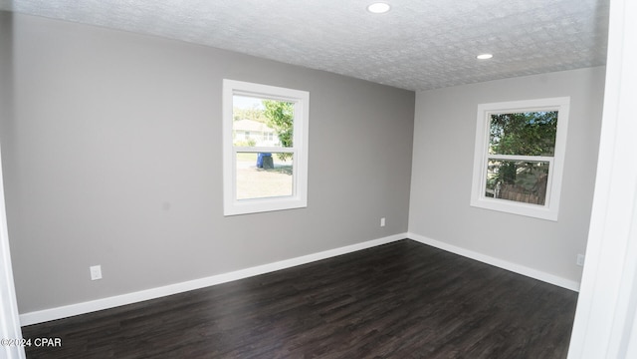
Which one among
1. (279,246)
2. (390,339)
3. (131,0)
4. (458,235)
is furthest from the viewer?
(458,235)

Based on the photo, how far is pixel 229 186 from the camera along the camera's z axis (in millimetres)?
3184

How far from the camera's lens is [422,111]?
4.80 m

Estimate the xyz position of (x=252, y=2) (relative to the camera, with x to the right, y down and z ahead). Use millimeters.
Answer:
(-444, -1186, 1993)

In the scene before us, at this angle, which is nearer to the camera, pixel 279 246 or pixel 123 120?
pixel 123 120

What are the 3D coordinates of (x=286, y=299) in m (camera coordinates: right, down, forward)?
(-0.32, 1.19, 2.94)

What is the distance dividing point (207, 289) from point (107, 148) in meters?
1.65

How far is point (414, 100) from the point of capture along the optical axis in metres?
4.88

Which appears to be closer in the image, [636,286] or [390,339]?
[636,286]

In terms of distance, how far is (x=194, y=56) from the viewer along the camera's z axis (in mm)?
2885

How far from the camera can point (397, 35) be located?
2.48m

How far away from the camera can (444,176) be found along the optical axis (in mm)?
4555

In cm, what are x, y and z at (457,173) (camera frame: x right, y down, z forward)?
(205, -10, 439)

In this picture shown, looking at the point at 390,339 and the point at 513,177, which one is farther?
the point at 513,177

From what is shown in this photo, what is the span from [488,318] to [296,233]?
2.21m

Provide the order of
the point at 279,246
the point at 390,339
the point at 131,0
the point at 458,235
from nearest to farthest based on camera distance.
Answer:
the point at 131,0 → the point at 390,339 → the point at 279,246 → the point at 458,235

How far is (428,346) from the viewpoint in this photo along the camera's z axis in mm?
2303

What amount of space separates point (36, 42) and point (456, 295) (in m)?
4.35

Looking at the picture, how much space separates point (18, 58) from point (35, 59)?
93mm

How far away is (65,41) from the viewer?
7.74 ft

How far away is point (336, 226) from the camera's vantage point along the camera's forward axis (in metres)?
4.17

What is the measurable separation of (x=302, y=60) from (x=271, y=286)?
2.50 metres

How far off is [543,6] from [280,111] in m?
2.59
